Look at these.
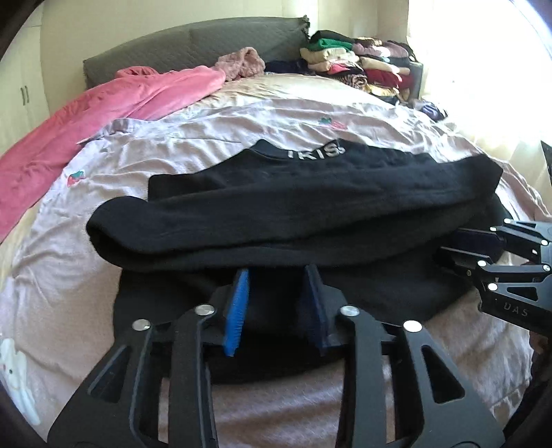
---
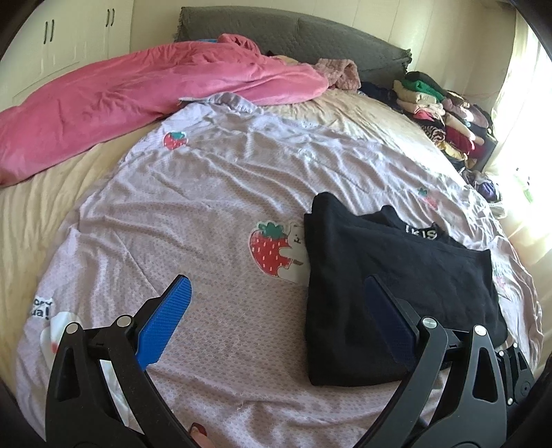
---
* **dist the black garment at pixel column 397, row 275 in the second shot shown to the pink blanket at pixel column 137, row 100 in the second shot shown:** 68.4 cm
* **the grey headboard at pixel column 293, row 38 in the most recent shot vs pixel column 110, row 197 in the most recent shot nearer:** pixel column 110, row 197 in the most recent shot
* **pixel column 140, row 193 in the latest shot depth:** 26.3 cm
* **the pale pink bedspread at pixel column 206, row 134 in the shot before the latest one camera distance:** 33.3 cm
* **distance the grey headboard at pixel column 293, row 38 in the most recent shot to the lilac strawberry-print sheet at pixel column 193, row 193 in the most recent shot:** 183.8 cm
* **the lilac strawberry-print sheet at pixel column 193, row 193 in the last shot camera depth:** 28.4 cm
